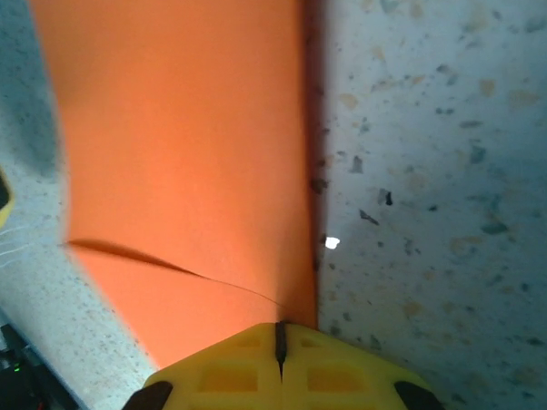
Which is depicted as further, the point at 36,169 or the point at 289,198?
the point at 36,169

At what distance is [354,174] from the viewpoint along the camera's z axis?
0.217 feet

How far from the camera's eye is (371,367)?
0.067m

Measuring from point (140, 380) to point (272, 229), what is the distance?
0.504ft

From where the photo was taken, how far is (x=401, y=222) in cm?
6.3

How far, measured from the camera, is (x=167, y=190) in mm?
101

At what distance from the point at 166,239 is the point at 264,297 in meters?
0.039

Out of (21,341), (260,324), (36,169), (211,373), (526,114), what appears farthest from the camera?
(21,341)

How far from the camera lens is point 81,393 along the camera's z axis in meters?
0.298

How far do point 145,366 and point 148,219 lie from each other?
0.097 m

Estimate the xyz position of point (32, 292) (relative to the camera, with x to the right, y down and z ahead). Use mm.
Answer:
(-200, 73, 293)

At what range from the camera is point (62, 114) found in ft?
0.453

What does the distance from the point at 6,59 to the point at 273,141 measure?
0.522 ft

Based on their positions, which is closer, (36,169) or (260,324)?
(260,324)

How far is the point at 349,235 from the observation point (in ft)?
0.233

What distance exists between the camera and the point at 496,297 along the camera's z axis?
0.056m

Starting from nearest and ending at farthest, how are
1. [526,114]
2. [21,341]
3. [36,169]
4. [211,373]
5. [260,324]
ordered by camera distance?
[526,114]
[211,373]
[260,324]
[36,169]
[21,341]

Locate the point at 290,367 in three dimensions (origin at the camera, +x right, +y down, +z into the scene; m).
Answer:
(0.003, 0.031, 0.067)

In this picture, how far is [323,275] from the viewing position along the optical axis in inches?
3.11

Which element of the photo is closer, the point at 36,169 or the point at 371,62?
the point at 371,62

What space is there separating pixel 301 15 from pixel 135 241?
9.4 cm

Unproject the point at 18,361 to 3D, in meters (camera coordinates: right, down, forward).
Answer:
(-0.277, 0.170, 0.383)
